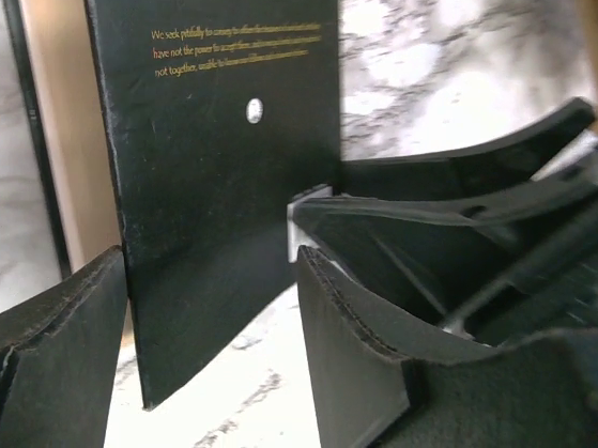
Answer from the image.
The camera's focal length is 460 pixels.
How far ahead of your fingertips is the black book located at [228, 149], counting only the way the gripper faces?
roughly 4.5cm
